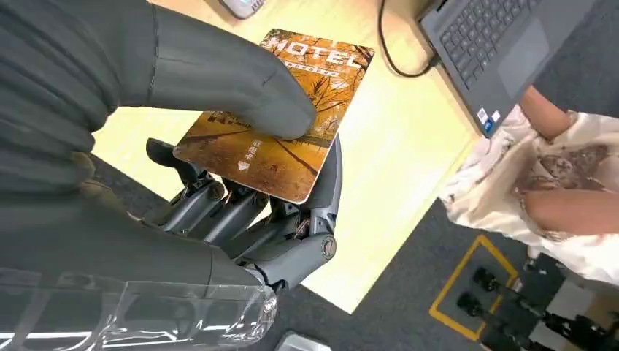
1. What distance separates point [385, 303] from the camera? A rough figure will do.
67 in
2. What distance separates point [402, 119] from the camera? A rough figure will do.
19 in
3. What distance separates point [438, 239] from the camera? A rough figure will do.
69 in
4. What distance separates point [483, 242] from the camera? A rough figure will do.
76 in
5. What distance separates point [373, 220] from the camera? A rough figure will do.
20 in
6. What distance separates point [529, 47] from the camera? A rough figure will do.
21 in
